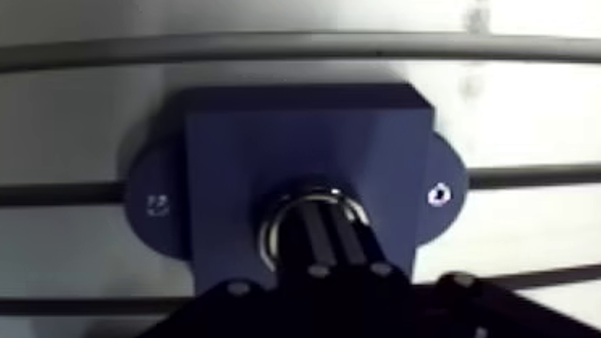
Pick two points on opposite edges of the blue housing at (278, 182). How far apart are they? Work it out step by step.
Physical size ≈ 11.5 cm
Endpoints: (122, 196), (464, 167)
Size in pixels = sqrt((464 - 122)^2 + (196 - 167)^2) = 343 px
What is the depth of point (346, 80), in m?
0.197
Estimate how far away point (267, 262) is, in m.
0.193
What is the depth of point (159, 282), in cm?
23.1
